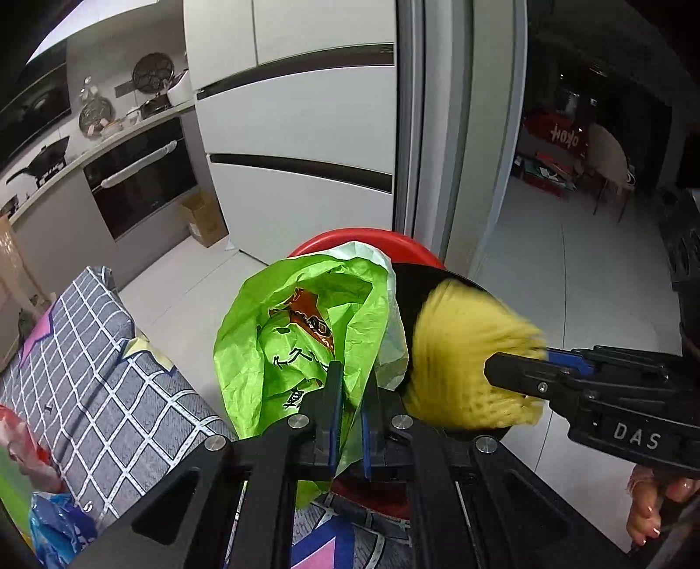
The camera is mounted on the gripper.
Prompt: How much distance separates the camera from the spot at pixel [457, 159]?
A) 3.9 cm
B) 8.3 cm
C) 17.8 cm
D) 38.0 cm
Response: D

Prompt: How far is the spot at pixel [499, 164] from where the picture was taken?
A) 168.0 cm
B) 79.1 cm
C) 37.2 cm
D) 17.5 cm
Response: C

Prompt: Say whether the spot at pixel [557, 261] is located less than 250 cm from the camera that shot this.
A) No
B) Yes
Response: B

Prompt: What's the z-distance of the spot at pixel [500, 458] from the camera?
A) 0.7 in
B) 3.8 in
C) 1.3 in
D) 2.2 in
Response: D

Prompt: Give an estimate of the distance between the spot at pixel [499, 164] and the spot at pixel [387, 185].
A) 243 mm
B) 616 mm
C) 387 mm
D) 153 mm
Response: A

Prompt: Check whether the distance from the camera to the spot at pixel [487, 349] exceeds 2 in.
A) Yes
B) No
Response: A

